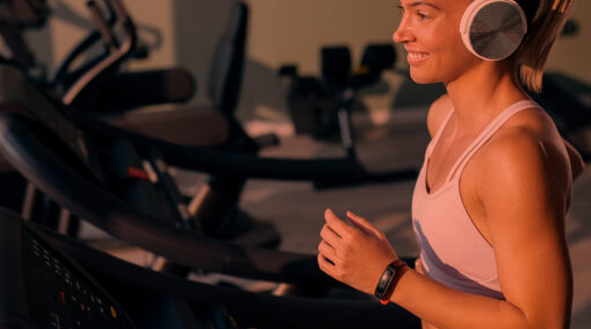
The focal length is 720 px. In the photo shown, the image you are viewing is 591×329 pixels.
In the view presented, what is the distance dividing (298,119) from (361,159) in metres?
0.56

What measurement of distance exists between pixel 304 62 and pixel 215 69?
148 cm

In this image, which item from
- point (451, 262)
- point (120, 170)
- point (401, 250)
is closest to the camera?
point (451, 262)

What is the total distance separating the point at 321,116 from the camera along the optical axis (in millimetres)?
4597

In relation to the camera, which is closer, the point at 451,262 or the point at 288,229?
the point at 451,262

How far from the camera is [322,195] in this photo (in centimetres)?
374

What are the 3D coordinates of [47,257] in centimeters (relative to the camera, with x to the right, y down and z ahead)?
(-29, 11, 83)

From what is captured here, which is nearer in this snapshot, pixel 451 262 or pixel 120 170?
pixel 451 262

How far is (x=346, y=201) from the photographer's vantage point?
3.64 meters

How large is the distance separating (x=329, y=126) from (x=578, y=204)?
64.9 inches

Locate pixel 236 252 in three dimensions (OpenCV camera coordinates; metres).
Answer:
(-0.10, 0.16, 1.26)

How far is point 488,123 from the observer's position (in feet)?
2.89

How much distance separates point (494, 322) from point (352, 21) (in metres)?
4.19

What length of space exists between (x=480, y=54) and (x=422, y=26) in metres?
0.07

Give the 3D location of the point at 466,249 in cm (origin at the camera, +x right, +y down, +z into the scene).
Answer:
(21, 10, 89)

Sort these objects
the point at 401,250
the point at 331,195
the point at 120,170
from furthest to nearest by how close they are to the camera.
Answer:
the point at 331,195, the point at 401,250, the point at 120,170

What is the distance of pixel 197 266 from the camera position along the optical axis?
1.26 metres

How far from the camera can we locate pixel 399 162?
4203 mm

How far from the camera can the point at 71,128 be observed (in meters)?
1.68

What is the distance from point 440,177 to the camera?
0.95 meters

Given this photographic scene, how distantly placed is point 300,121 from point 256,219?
1.53 m

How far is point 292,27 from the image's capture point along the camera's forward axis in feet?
15.5
